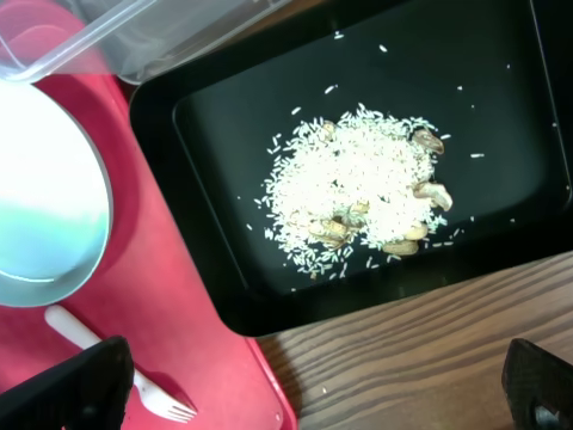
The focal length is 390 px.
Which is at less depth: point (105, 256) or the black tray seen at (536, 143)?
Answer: the black tray seen at (536, 143)
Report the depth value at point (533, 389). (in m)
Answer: 0.08 m
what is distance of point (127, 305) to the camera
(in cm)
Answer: 34 cm
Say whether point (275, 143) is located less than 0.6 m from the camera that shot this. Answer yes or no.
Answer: yes
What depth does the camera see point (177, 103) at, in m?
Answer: 0.28 m
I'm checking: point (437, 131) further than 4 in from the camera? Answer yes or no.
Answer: yes
